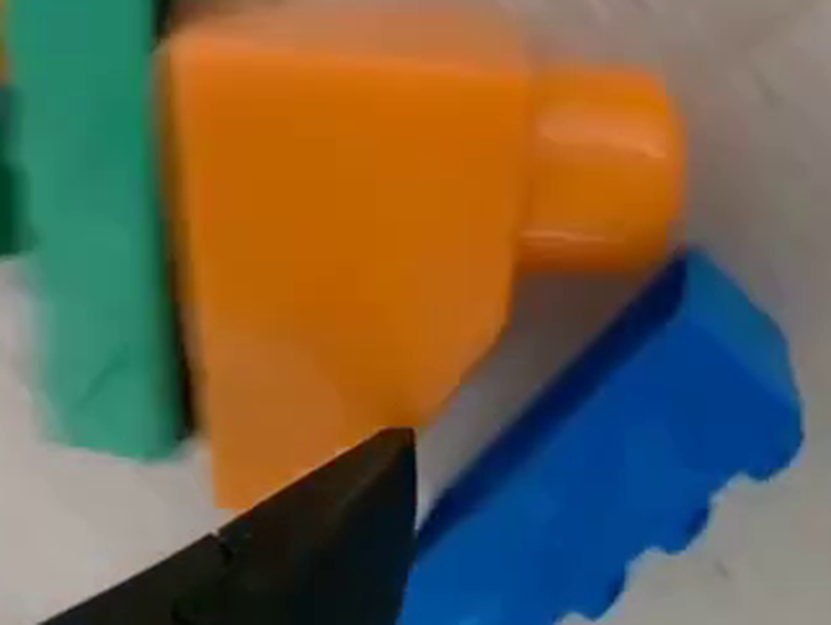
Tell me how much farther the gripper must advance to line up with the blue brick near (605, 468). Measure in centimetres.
0.7 cm
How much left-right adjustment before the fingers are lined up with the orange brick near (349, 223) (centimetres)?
3.4 cm left
